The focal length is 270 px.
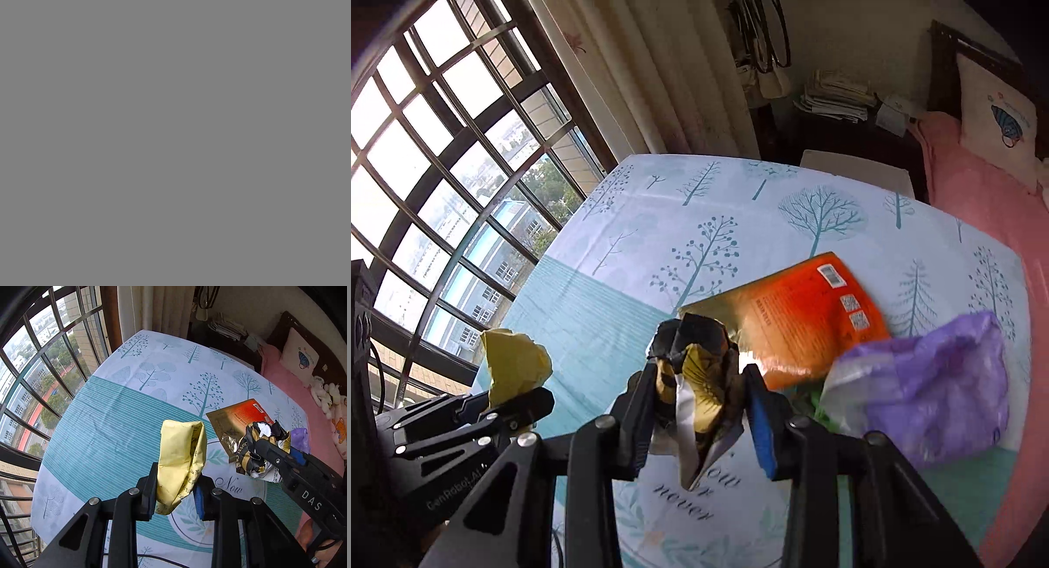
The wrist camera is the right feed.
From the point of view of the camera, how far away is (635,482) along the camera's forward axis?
0.600 feet

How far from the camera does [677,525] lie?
0.16 metres

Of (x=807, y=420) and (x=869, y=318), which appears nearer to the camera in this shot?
(x=807, y=420)

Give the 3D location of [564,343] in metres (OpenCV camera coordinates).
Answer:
(-0.155, 0.047, 0.271)

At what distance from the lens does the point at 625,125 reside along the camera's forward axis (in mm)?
478

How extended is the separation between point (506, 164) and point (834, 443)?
0.73 m

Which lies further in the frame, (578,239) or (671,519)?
(578,239)

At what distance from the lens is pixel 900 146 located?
540mm

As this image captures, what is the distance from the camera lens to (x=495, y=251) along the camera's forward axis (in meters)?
0.51

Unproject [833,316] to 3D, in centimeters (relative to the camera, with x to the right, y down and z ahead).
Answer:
(9.8, 1.1, 18.1)

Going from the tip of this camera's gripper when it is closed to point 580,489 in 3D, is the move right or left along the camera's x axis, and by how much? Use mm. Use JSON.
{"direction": "left", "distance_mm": 31}

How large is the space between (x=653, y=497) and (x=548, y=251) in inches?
14.26

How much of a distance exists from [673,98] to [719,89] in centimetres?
15.6

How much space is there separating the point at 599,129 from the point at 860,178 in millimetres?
676

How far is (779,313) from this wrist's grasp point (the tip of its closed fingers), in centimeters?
9.9

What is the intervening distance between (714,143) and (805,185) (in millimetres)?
485

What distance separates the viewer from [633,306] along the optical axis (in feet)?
0.87

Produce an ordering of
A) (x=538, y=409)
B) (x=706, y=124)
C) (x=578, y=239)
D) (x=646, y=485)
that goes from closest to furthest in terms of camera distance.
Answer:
(x=538, y=409) < (x=646, y=485) < (x=578, y=239) < (x=706, y=124)

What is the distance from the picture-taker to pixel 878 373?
4.32 inches

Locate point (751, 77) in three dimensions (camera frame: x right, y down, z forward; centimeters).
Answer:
(15.4, -69.0, 60.3)

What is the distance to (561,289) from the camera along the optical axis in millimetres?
312

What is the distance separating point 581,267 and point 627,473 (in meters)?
0.30

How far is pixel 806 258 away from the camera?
0.779ft

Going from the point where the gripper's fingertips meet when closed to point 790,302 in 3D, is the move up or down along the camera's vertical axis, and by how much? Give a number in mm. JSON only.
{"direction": "up", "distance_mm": 35}

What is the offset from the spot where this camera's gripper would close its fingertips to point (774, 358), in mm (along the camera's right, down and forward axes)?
(50, 3, 50)

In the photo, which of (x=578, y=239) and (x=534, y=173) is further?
(x=534, y=173)

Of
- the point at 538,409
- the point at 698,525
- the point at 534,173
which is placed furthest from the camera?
the point at 534,173
